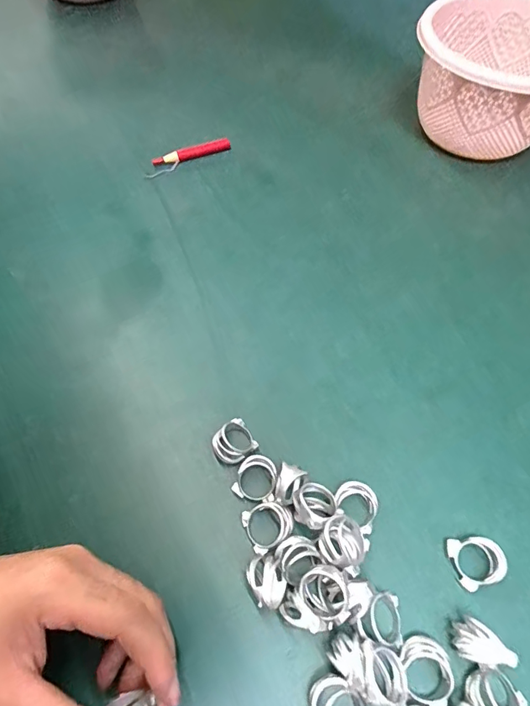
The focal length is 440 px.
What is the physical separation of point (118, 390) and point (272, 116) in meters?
0.324

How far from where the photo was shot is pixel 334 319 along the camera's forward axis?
32.1 centimetres

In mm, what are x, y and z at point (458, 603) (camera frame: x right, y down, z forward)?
(97, 125, 231)

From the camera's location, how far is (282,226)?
0.370m

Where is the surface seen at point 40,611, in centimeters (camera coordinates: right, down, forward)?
(-8.6, 9.8, 16.8)

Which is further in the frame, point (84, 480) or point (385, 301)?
point (385, 301)

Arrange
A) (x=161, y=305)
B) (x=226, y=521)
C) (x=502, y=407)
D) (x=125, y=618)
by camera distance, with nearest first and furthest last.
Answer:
(x=125, y=618) < (x=226, y=521) < (x=502, y=407) < (x=161, y=305)

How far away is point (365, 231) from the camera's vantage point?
37.0 cm

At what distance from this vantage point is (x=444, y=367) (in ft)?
0.992

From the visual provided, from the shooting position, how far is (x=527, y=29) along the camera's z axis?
1.308ft

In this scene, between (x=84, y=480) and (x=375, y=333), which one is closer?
(x=84, y=480)

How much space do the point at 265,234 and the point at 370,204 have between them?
0.102 m

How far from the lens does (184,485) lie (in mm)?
254

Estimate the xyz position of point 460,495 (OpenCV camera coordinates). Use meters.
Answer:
(0.111, 0.080, 0.260)

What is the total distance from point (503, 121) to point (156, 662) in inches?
16.79

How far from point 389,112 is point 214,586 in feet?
1.467

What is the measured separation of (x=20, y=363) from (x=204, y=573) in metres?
0.180

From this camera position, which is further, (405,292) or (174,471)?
(405,292)

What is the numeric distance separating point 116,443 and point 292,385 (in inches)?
4.54

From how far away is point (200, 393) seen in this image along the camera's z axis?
288mm

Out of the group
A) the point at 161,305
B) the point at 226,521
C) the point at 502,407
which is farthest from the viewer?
the point at 161,305

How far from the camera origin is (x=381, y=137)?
428 millimetres

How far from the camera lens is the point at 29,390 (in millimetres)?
278
